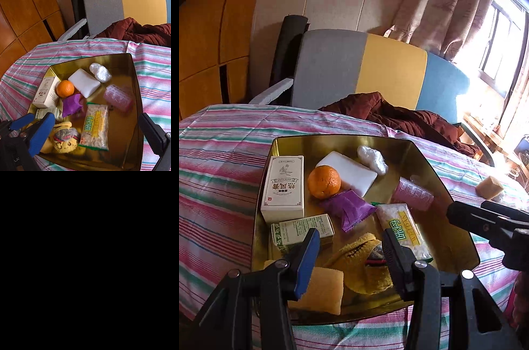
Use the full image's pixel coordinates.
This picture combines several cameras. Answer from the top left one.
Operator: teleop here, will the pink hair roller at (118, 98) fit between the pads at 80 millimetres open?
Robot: Yes.
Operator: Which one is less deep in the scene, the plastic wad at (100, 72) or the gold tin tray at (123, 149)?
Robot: The gold tin tray.
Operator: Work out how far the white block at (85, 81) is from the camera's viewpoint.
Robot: 281 millimetres.
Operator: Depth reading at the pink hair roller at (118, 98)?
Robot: 205 millimetres.
